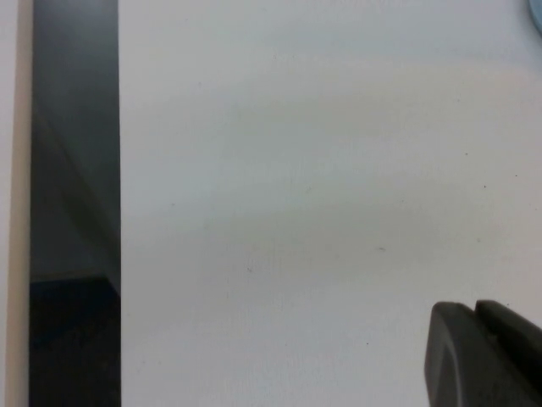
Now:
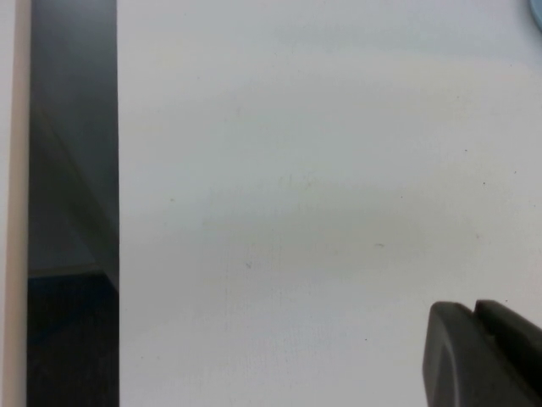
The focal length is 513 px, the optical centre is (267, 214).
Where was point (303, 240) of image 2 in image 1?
[304, 243]
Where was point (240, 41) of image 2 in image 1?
[240, 44]
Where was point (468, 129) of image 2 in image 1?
[469, 132]
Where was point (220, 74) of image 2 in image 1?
[221, 77]
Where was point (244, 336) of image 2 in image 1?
[245, 340]
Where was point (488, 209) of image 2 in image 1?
[489, 212]
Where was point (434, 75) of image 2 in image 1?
[435, 78]
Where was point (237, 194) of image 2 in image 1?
[238, 198]
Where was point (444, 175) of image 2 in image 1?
[444, 178]
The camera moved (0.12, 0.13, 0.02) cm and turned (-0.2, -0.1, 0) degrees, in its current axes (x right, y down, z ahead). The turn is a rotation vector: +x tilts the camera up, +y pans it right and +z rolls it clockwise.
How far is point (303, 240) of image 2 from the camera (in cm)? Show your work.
Match in image 1: (304, 243)
Lens distortion: small
With the camera's turn undone = (304, 243) rotated by (0.2, 0.1, 0) degrees = (305, 241)
Disparity in x = 305 - 303 = 2 px, too small to triangulate
Depth by eye ~ 33.9 cm
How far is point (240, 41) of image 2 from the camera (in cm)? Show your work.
Match in image 1: (240, 44)
Lens distortion: small
With the camera's turn undone = (240, 44) rotated by (0.2, 0.1, 0) degrees = (241, 42)
Disparity in x = 241 - 240 = 1 px, too small to triangulate
Depth by eye ~ 42.1 cm
